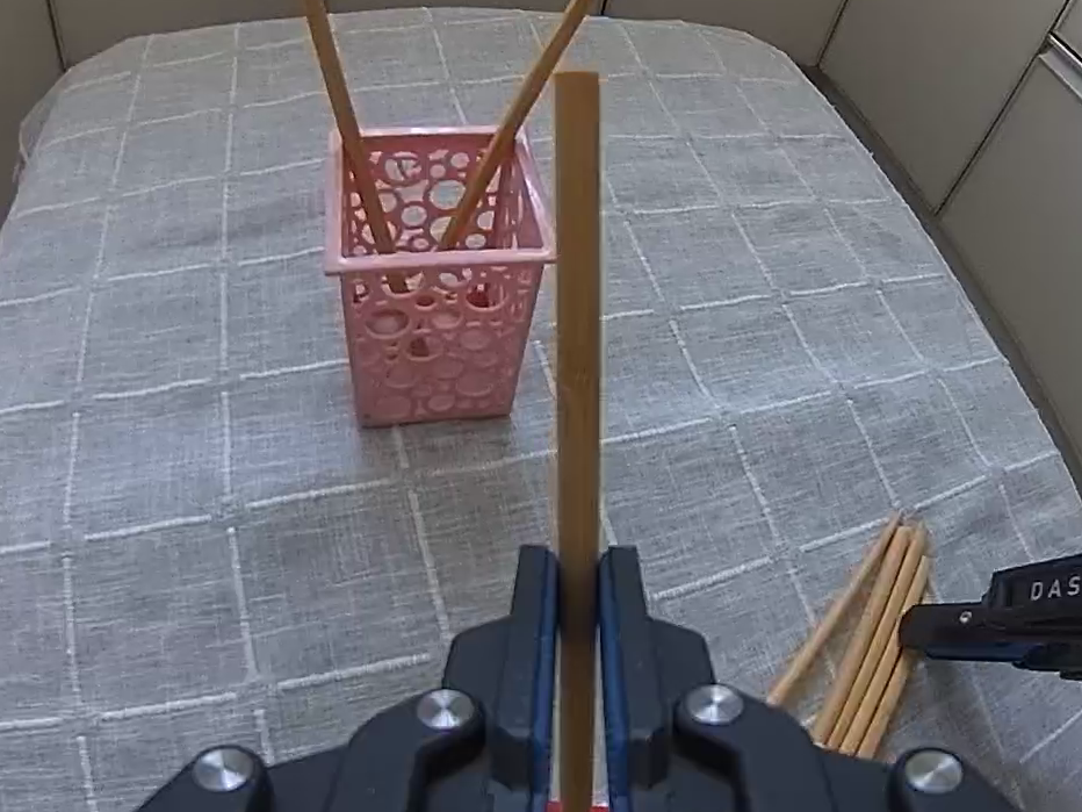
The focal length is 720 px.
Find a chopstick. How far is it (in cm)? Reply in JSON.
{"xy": [482, 173], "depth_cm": 25.5}
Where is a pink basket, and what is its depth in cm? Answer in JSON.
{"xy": [437, 352], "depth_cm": 25.3}
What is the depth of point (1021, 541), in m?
0.311
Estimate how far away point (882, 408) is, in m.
0.338
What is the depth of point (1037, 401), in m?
0.736
